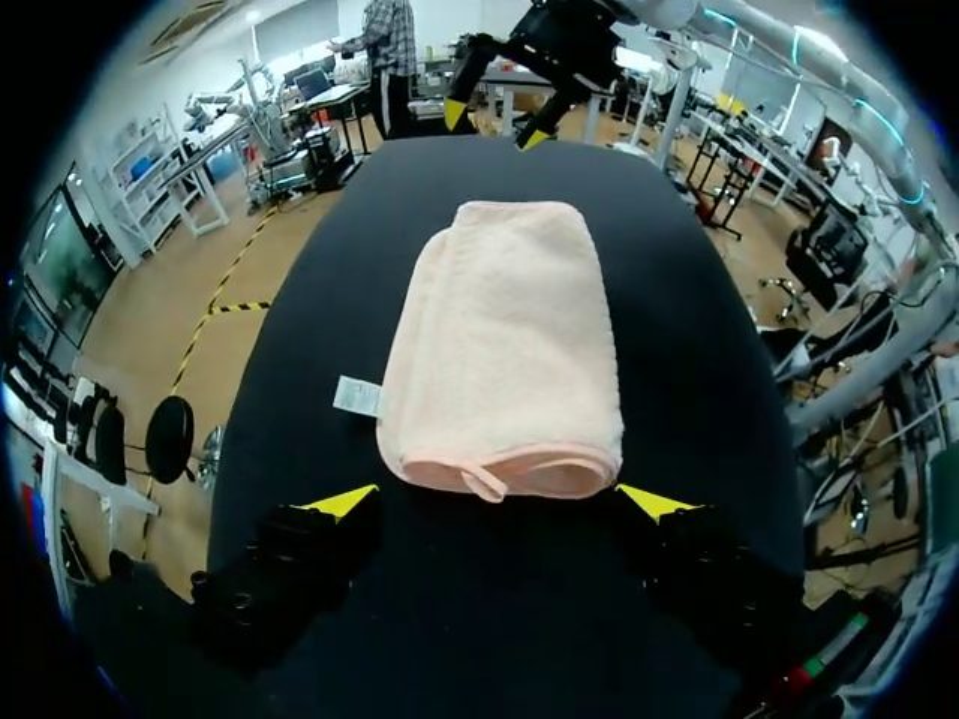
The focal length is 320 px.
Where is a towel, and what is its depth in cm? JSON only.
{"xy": [502, 345], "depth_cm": 26.7}
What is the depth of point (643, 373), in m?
0.31
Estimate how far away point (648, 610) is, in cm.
19.3
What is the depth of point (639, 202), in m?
0.48
